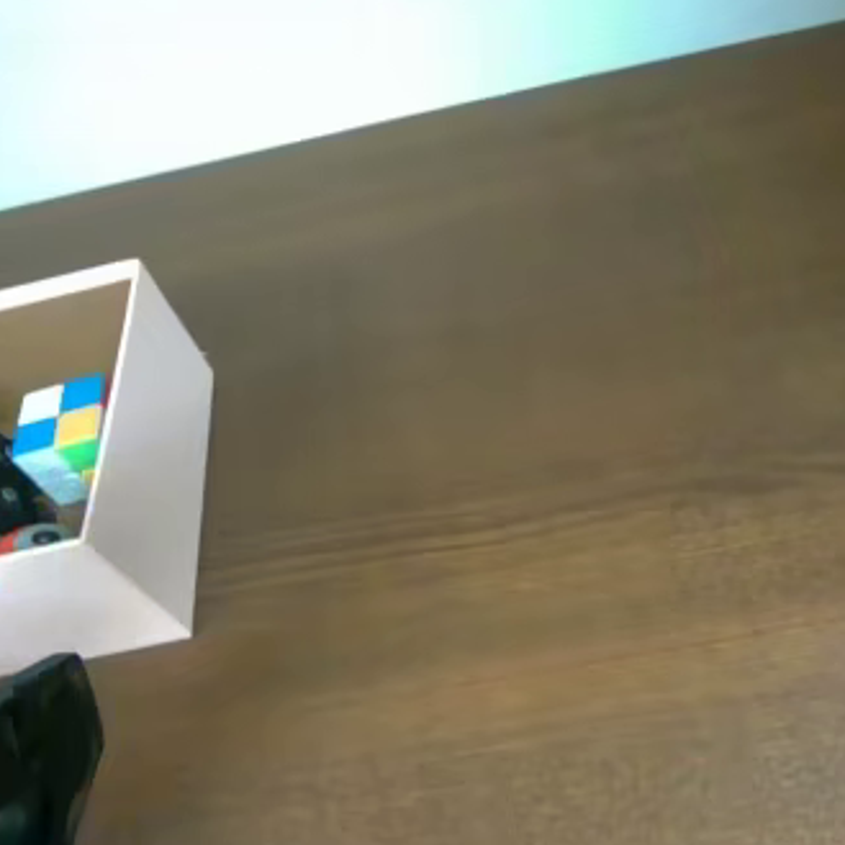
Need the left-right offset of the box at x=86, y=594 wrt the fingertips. 7.5 inches to the left.
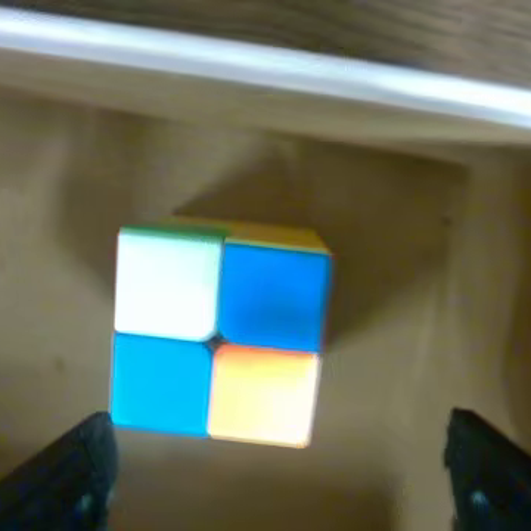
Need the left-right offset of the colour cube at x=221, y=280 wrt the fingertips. 0.4 inches to the left.
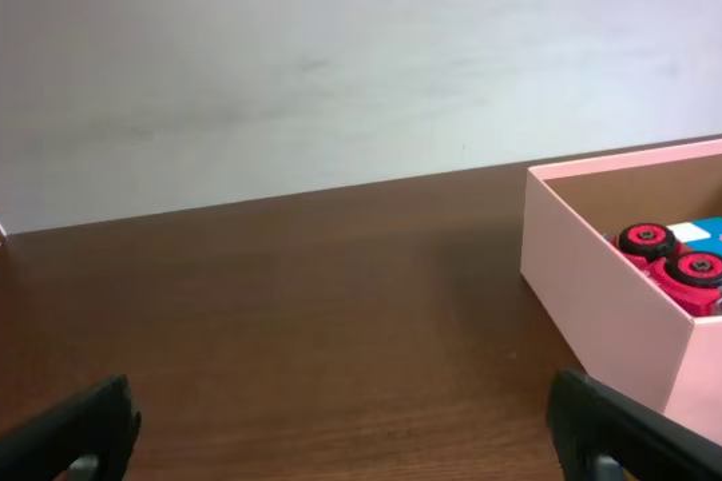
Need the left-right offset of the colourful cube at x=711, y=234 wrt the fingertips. 10.7 inches to the right.
